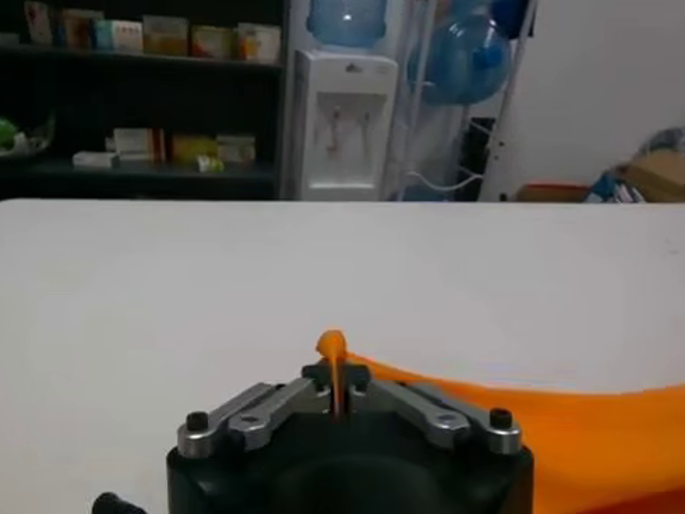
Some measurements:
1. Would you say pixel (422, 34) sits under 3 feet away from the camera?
no
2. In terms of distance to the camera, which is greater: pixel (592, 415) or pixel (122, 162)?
pixel (122, 162)
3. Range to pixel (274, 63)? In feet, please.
about 4.9 feet
